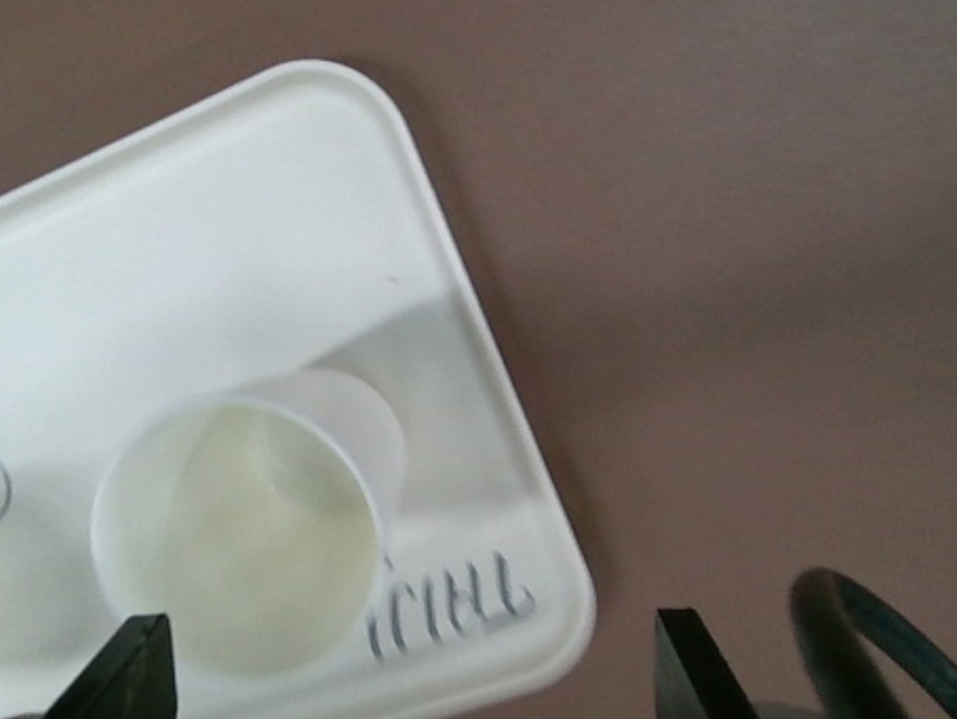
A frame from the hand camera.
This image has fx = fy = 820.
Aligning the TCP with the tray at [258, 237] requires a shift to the left.
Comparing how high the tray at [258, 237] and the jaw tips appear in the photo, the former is higher.
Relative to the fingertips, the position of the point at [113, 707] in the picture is lower.
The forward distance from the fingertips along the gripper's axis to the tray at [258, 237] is 12.2 cm.
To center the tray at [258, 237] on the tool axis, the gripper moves 5.8 cm left and 7.6 cm up.
